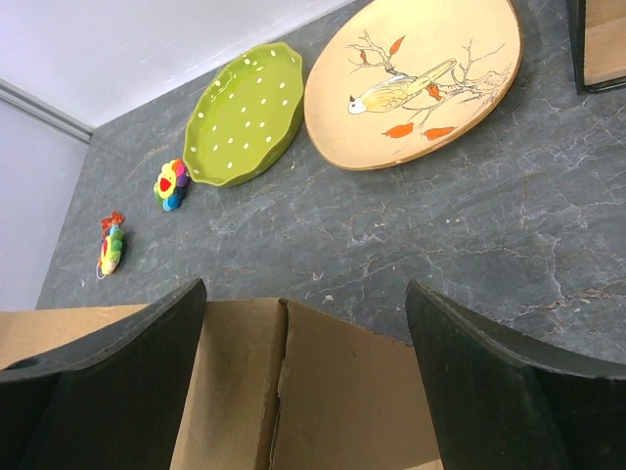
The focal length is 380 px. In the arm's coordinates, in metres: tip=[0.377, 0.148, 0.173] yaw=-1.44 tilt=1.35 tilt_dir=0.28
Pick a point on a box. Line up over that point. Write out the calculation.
Box: at (296, 389)
Where the gripper would land: (432, 345)
Offset right in the image ≈ 0.008 m, ignoring height (the point only appears left of the landing spot because of the viewpoint)
Offset up in the image ≈ -0.037 m
Image right, in the arm's axes = (cos(yaw), sin(yaw)) = (cos(-1.44), sin(-1.44)) = (0.130, -0.991)
Image up, in the arm's axes = (-sin(yaw), cos(yaw)) = (0.991, 0.130)
Move = offset right * image right + offset up * image up = 0.008 * (0.130, -0.991) + (-0.037) * (0.991, 0.130) = (-0.036, -0.013) m
New position = tip + move = (0.377, 0.148) + (-0.036, -0.013) = (0.341, 0.135) m
Distance to move = sqrt((-0.036)^2 + (-0.013)^2) = 0.038 m
Already lined up (within 0.02 m)? 0.038 >= 0.02, so no
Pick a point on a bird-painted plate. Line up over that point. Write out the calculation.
Bird-painted plate: at (414, 72)
Where the gripper would land: (432, 345)
Offset right in the image ≈ 0.023 m, ignoring height (the point only appears left of the landing spot because of the viewpoint)
Offset up in the image ≈ 0.237 m
Image right, in the arm's axes = (cos(yaw), sin(yaw)) = (cos(-1.44), sin(-1.44)) = (0.130, -0.991)
Image up, in the arm's axes = (-sin(yaw), cos(yaw)) = (0.991, 0.130)
Move = offset right * image right + offset up * image up = 0.023 * (0.130, -0.991) + 0.237 * (0.991, 0.130) = (0.238, 0.008) m
New position = tip + move = (0.377, 0.148) + (0.238, 0.008) = (0.615, 0.156) m
Distance to move = sqrt(0.238^2 + 0.008^2) = 0.238 m
Already lined up (within 0.02 m)? 0.238 >= 0.02, so no
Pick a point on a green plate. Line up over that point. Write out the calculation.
Green plate: at (246, 117)
Where the gripper would land: (432, 345)
Offset right in the image ≈ -0.183 m
Offset up in the image ≈ 0.288 m
Image right, in the arm's axes = (cos(yaw), sin(yaw)) = (cos(-1.44), sin(-1.44)) = (0.130, -0.991)
Image up, in the arm's axes = (-sin(yaw), cos(yaw)) = (0.991, 0.130)
Move = offset right * image right + offset up * image up = -0.183 * (0.130, -0.991) + 0.288 * (0.991, 0.130) = (0.262, 0.219) m
New position = tip + move = (0.377, 0.148) + (0.262, 0.219) = (0.639, 0.367) m
Distance to move = sqrt(0.262^2 + 0.219^2) = 0.341 m
Already lined up (within 0.02 m)? 0.341 >= 0.02, so no
